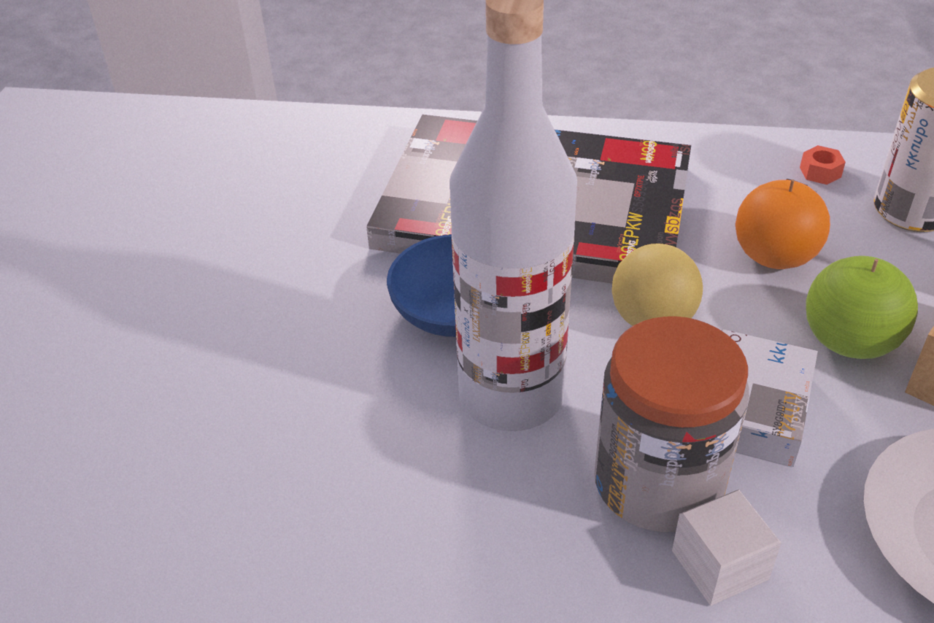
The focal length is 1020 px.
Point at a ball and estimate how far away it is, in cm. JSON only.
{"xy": [657, 284], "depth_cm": 72.6}
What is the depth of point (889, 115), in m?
2.660
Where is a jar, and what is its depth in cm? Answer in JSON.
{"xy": [669, 419], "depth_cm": 57.0}
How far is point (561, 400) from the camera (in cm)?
71.9
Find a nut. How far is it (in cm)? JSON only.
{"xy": [822, 165], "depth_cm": 89.3}
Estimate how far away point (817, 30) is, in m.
2.992
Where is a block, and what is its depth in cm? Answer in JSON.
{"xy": [725, 546], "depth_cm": 58.7}
